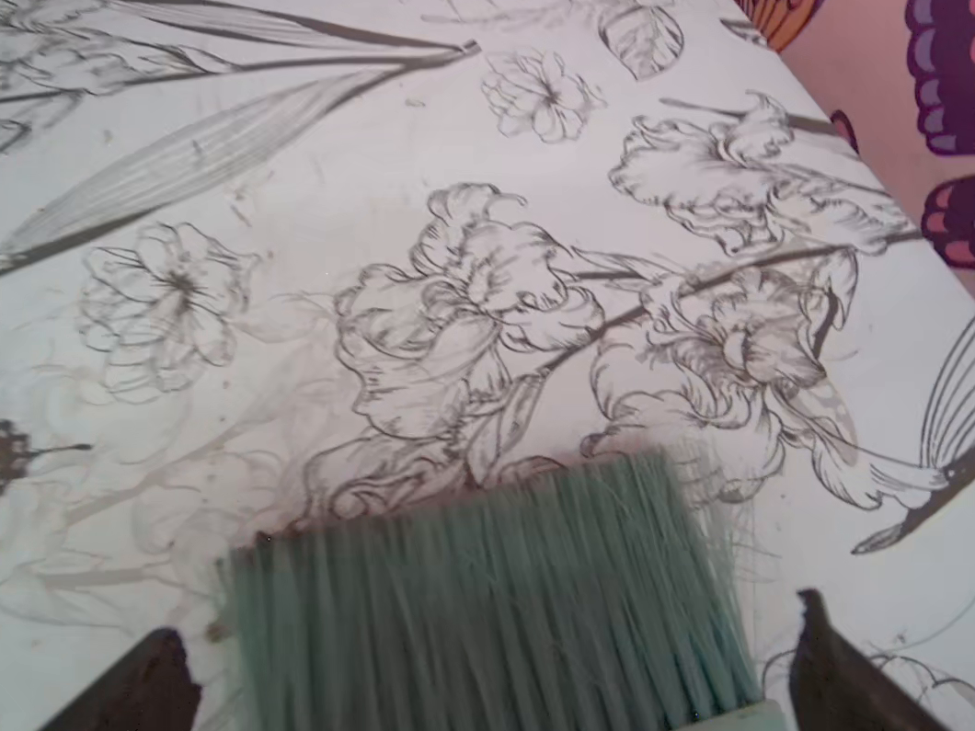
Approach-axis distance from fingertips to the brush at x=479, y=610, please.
approx. 4.4 cm
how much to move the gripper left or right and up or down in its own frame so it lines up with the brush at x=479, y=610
0.3 cm to the left / 4.3 cm down
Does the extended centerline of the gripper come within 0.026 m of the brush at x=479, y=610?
no
